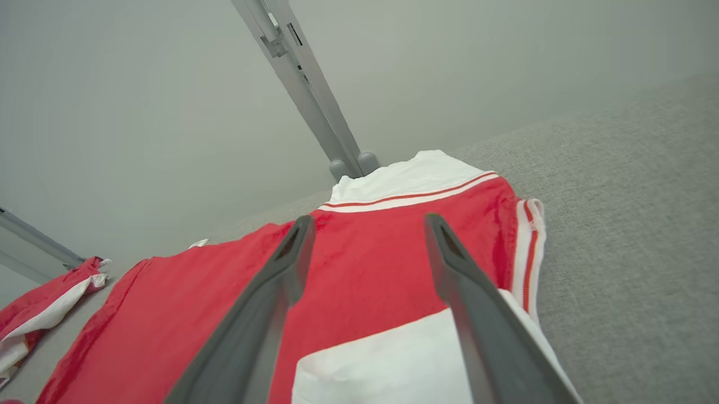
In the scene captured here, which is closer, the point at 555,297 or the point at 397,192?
the point at 555,297

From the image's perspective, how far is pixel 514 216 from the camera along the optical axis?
0.552ft

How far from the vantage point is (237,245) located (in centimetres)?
29.0

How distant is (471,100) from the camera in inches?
19.97

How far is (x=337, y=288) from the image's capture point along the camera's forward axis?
19.9cm

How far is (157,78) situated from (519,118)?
68.9cm

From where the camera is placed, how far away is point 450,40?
0.442 m

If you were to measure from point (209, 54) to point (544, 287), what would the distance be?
575 millimetres

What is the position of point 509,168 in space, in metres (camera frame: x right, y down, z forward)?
(0.123, -0.027, 0.226)

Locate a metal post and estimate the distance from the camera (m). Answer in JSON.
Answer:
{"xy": [303, 84], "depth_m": 0.507}

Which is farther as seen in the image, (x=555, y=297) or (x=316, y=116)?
(x=316, y=116)

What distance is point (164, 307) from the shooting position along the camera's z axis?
0.264 m

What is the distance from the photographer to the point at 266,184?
679mm

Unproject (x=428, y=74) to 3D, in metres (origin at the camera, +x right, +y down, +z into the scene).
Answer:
(0.120, -0.220, 0.479)

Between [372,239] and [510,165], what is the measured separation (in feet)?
0.424

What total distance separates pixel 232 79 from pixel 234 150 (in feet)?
0.520

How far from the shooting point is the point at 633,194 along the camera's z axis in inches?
6.51

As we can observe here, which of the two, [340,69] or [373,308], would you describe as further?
[340,69]
